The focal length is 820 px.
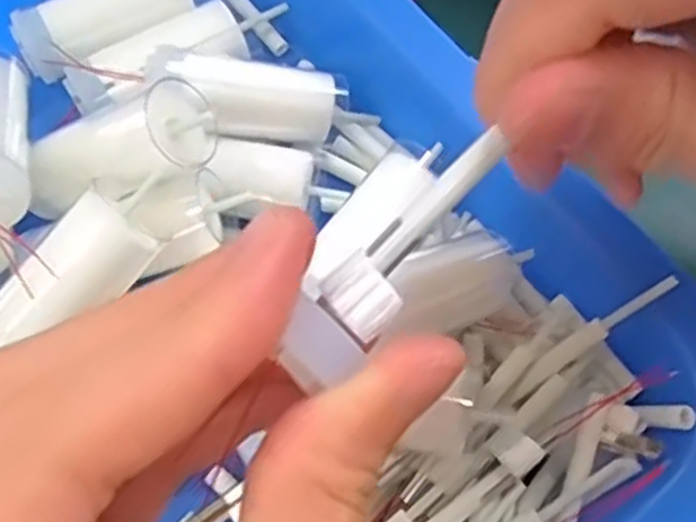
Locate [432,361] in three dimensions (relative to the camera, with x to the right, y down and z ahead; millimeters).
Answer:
(12, 14, 113)

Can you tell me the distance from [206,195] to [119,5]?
0.066 meters

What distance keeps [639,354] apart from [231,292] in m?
0.128

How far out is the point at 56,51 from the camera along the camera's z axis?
0.228 metres

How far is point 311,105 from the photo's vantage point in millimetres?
218

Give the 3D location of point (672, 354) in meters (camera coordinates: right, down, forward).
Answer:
(0.075, 0.022, 0.187)

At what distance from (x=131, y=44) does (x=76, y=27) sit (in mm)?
16

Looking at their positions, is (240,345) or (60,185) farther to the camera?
(60,185)

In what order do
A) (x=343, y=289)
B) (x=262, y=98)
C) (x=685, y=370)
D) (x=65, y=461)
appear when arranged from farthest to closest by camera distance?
(x=262, y=98) → (x=685, y=370) → (x=343, y=289) → (x=65, y=461)

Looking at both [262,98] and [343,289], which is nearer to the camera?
[343,289]

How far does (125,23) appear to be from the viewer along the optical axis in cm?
23.5

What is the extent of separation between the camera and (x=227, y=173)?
209mm

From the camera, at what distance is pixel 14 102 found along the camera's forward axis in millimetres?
207

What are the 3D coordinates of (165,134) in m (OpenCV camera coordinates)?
(-0.041, -0.028, 0.186)

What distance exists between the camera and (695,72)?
0.409ft

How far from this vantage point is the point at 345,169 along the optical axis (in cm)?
23.1

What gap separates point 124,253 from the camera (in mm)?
180

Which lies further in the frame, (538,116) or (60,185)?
(60,185)

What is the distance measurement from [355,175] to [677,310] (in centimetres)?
9.3

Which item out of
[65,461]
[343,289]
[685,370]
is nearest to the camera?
[65,461]

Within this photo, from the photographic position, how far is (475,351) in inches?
8.07

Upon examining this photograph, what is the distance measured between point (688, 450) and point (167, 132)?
0.137m

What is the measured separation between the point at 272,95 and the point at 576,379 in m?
0.105
